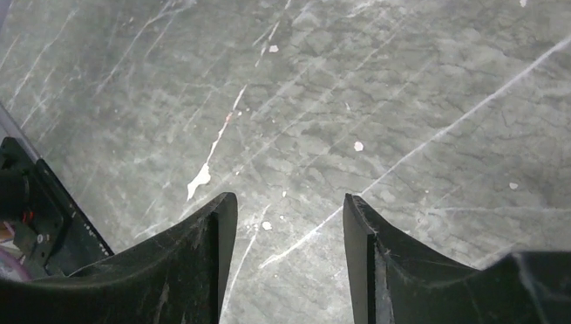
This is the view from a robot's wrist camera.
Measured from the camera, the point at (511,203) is 20.7 centimetres away.
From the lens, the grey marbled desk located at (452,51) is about 23.2 centimetres away.
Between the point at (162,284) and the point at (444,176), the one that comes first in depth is the point at (162,284).
